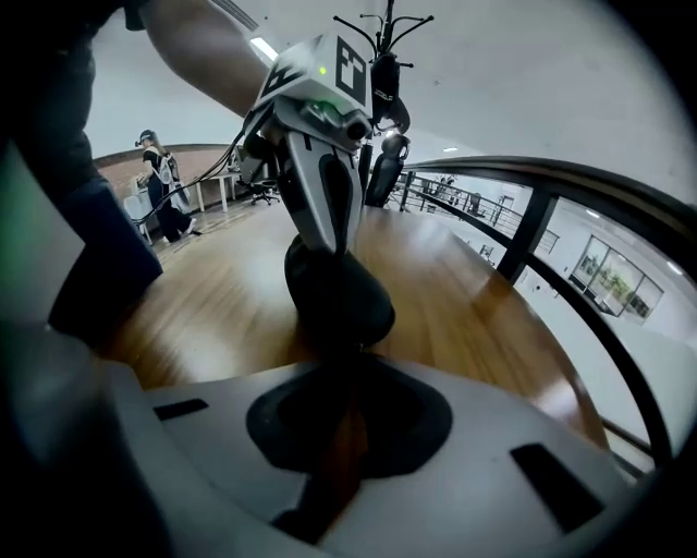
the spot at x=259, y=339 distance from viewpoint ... 12.1 centimeters.
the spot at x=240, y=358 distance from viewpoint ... 10.3 centimeters.
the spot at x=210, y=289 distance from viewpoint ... 15.8 centimeters.
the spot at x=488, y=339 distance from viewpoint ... 14.6 centimeters.
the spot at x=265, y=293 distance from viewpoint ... 16.7 centimeters.
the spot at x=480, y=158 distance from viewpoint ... 42.7 centimeters.
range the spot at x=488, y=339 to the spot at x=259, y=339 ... 23.1 centimeters.
